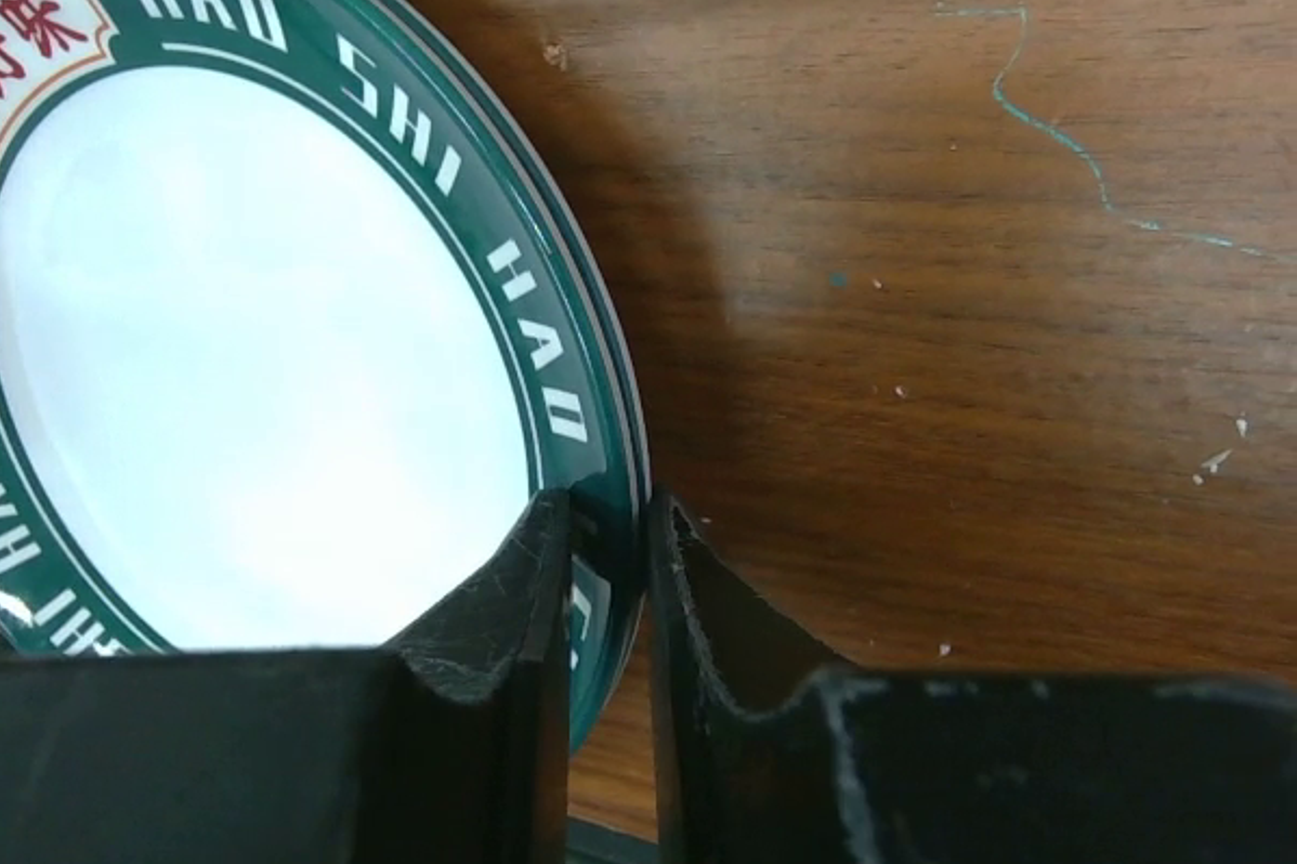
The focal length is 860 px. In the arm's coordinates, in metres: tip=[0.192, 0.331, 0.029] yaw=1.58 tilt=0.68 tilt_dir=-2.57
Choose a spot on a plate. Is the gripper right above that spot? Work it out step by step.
Plate: at (265, 328)
Spot straight below the gripper: (613, 509)
Gap right in the picture ≈ -0.082 m
Gap up in the picture ≈ 0.025 m
Picture right, in the arm's axes = (cos(yaw), sin(yaw)) = (cos(1.58), sin(1.58)) = (-0.009, 1.000)
Picture up, in the arm's axes = (-sin(yaw), cos(yaw)) = (-1.000, -0.009)
Move = gap right * picture right + gap up * picture up = -0.082 * (-0.009, 1.000) + 0.025 * (-1.000, -0.009) = (-0.024, -0.082) m
New position = tip + move = (0.192, 0.331) + (-0.024, -0.082) = (0.168, 0.249) m
Distance to move = sqrt((-0.024)^2 + (-0.082)^2) = 0.085 m
Lined up (within 0.02 m)? 0.085 >= 0.02, so no
